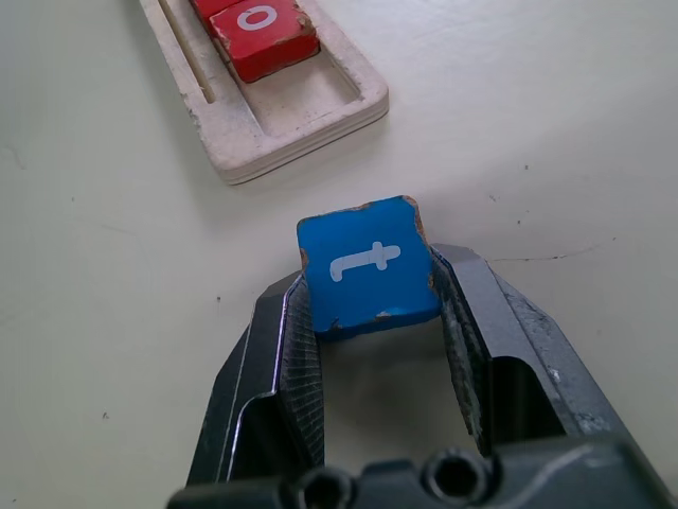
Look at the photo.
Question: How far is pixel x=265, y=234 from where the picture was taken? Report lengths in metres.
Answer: 0.124

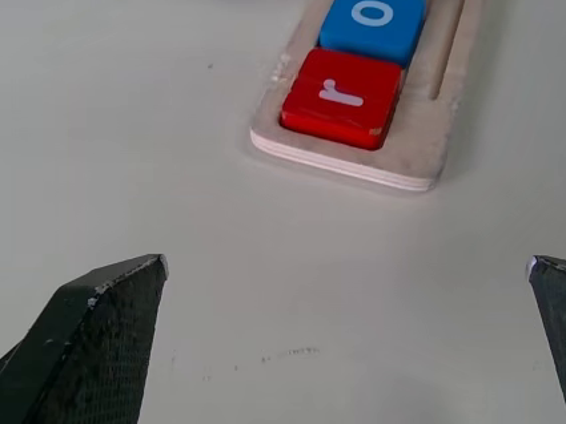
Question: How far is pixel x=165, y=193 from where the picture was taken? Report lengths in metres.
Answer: 0.152

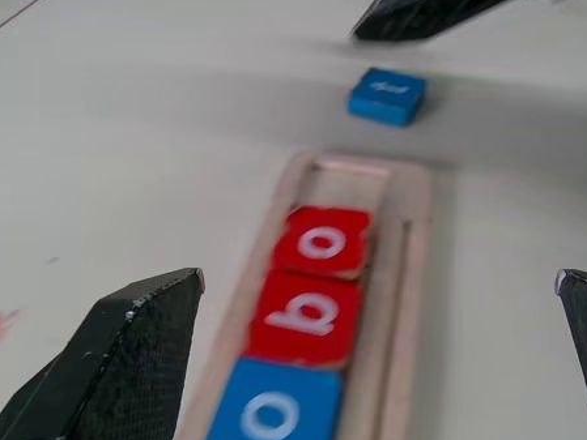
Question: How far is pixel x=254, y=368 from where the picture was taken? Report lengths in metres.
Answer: 0.142

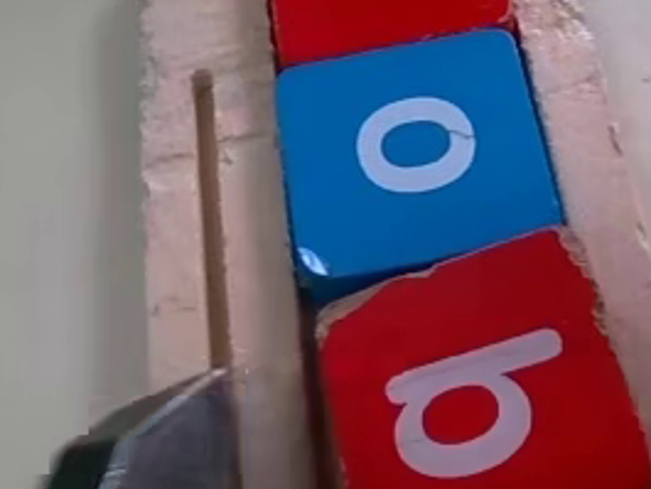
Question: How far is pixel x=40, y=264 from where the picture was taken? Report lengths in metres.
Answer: 0.130

